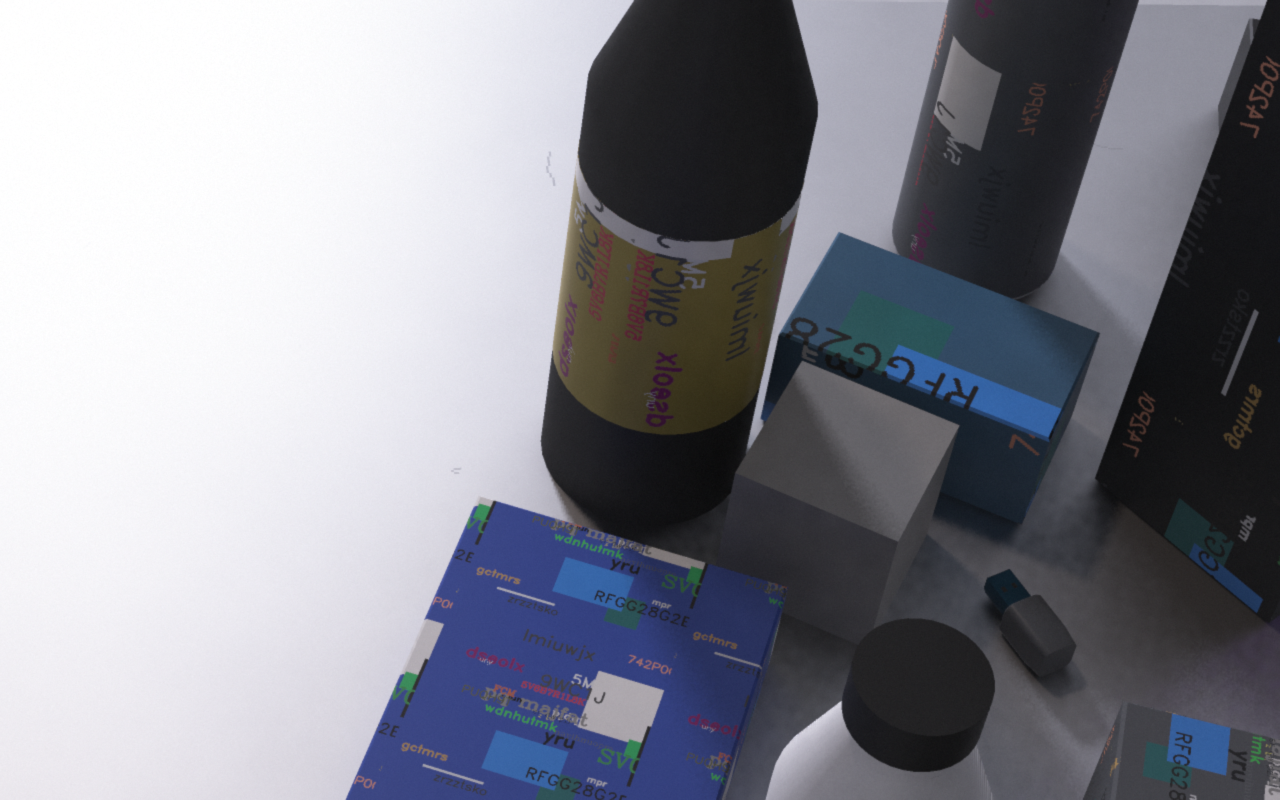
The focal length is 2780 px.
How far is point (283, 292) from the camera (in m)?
0.840
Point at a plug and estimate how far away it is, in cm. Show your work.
Position in the image: (1030, 624)
Endpoints: (992, 576), (1062, 666)
Apparent span = √((1062 − 992)² + (666 − 576)²) = 114 px
Physical span ≈ 3.2 cm
Distance = focal length × physical span ÷ apparent span = 2780 × 3.2 ÷ 114 = 78.0 cm
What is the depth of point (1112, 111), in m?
0.939
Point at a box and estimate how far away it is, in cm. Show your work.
Position in the image: (944, 363)
Endpoints: (788, 318), (1064, 430)
Apparent span = √((1064 − 788)² + (430 − 318)²) = 298 px
Physical span ≈ 8.5 cm
Distance = focal length × physical span ÷ apparent span = 2780 × 8.5 ÷ 298 = 79.3 cm
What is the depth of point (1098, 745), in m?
0.760
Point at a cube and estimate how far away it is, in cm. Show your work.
Position in the image: (836, 499)
Endpoints: (783, 612), (878, 393)
Apparent span = √((878 − 783)² + (612 − 393)²) = 239 px
Physical span ≈ 6.7 cm
Distance = focal length × physical span ÷ apparent span = 2780 × 6.7 ÷ 239 = 77.9 cm
